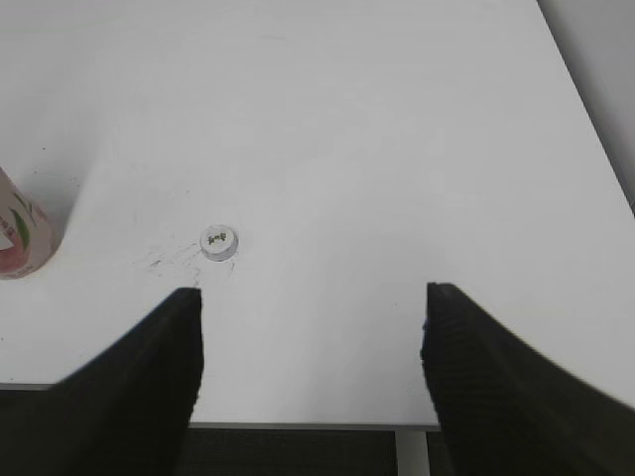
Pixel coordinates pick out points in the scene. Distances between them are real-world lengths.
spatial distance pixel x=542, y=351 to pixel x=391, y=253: 131 millimetres
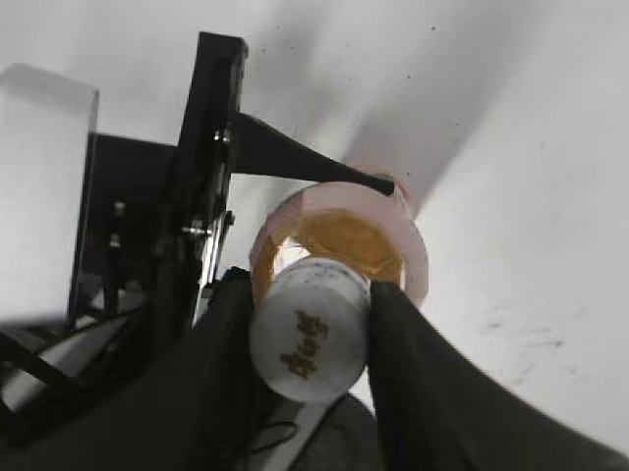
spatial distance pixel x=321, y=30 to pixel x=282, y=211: 185 millimetres
